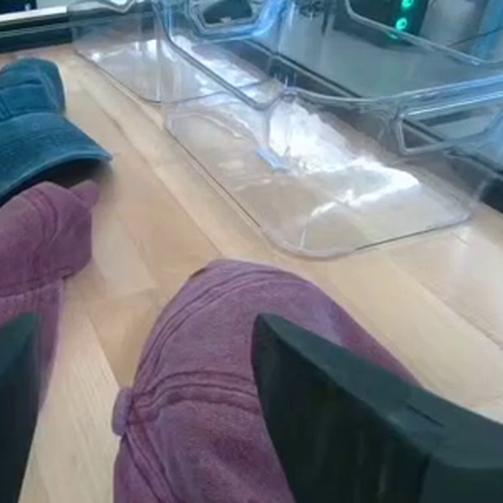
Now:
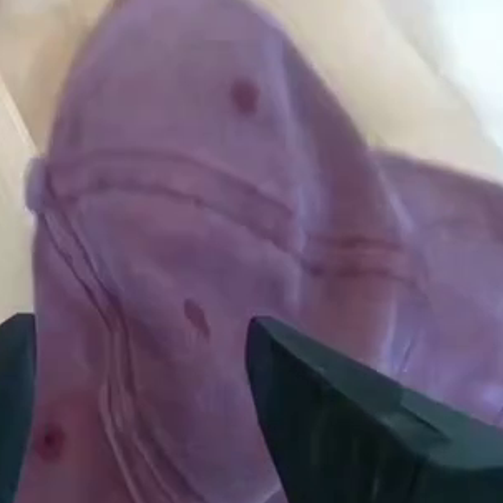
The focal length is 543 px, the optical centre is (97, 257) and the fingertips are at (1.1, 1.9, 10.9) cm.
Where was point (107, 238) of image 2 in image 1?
[179, 440]
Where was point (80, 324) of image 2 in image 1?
out of view
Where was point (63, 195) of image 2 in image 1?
[144, 413]
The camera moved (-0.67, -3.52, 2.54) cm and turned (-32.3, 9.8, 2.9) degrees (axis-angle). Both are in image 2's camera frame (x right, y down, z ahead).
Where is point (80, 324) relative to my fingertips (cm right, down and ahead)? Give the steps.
Match in image 1: out of view, so can't triangulate
Depth: about 16.4 cm
Right of the camera = (x - centre x) * depth / focal length = (80 - 97) * 16.4 / 543 = -0.5 cm
Down from the camera = (y - centre y) * depth / focal length = (324 - 257) * 16.4 / 543 = 2.0 cm
From the fingertips = (right, down, depth) - fingertips = (-0.5, 2.0, 16.4) - (1.1, 1.9, 10.9) = (-1.6, 0.1, 5.5) cm
Would closing now pinch that exact spot? no
